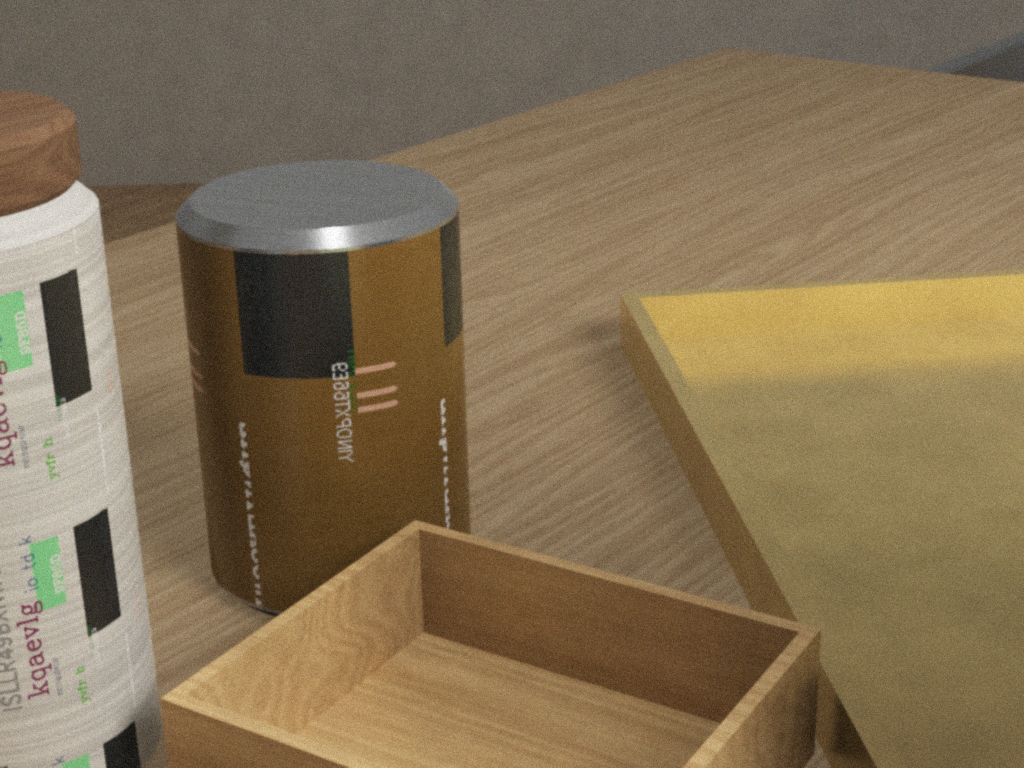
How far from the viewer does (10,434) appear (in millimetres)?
328

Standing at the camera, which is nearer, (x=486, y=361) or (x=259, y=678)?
(x=259, y=678)

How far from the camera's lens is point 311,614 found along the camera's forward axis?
39.0 cm

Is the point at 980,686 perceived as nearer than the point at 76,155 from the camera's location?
No

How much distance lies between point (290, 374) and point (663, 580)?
12.3 centimetres

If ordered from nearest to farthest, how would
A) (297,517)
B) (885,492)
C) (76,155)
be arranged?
(76,155) → (297,517) → (885,492)

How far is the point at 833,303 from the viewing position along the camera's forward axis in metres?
0.632

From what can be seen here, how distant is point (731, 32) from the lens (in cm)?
328.7

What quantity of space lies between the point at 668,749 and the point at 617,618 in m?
0.034

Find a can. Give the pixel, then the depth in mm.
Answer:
(323, 367), 415 mm

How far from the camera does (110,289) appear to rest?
709mm

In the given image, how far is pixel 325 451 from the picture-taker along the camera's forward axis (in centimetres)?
42.3

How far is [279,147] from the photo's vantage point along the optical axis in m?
3.367

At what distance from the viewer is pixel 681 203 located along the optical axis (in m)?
0.810

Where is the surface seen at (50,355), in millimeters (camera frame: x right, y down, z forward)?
(-91, -6, 329)

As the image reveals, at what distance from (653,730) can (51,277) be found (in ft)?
0.569

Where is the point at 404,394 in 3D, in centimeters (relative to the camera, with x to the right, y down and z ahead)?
(-2.7, 0.3, 42.5)

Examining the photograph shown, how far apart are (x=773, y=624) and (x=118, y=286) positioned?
418mm
